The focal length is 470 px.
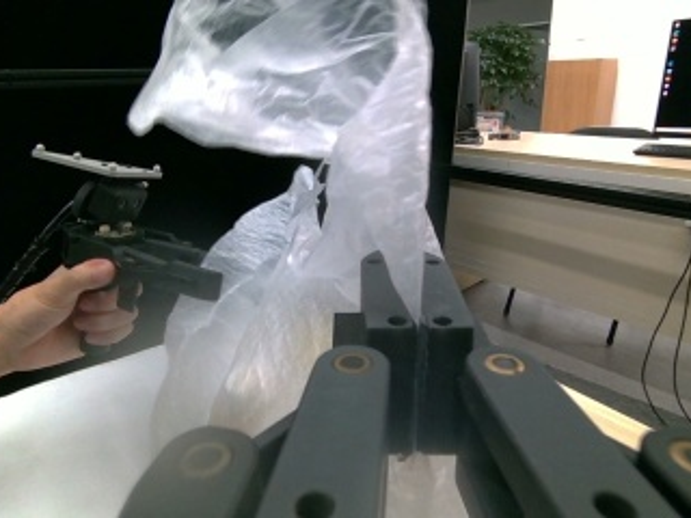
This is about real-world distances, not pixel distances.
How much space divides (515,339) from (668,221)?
81.1 centimetres

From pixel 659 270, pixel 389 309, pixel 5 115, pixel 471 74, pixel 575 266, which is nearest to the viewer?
pixel 389 309

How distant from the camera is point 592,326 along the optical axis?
1946 mm

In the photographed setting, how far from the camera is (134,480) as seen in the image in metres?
0.42

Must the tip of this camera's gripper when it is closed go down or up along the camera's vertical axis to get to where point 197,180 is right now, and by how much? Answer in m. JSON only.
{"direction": "up", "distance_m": 0.200}

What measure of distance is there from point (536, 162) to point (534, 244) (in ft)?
0.99

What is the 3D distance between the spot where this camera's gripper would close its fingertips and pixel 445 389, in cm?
3.5

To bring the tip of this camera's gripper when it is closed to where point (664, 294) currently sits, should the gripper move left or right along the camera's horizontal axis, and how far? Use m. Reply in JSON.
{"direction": "right", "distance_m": 0.914}

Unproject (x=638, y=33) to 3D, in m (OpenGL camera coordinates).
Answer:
(2.406, 1.857, -3.765)

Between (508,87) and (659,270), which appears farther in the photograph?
(508,87)

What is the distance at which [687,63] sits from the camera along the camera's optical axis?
4.792 feet

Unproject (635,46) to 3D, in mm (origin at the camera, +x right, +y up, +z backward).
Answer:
(2416, 1770, -3810)

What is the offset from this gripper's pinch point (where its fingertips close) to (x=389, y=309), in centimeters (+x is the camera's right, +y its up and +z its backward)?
(-0.3, -0.3, 2.4)

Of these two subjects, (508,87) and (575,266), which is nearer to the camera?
(575,266)

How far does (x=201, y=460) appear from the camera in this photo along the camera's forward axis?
0.05 m

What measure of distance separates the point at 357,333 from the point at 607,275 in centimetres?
158.6

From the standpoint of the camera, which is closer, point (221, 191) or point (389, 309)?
point (389, 309)

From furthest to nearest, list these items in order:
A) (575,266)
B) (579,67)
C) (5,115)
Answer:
(579,67) > (575,266) > (5,115)

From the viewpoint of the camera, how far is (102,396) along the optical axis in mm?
535

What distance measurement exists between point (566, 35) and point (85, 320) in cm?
487.9

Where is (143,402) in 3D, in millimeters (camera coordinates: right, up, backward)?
(-222, -158, -520)

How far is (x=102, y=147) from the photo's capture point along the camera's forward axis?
3.616 ft

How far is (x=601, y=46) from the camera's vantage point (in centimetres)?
400.6

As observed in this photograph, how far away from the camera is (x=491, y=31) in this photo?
384.1cm

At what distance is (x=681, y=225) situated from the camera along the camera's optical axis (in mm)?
1248

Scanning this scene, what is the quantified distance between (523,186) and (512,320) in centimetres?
103.7

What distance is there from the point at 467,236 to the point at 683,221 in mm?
737
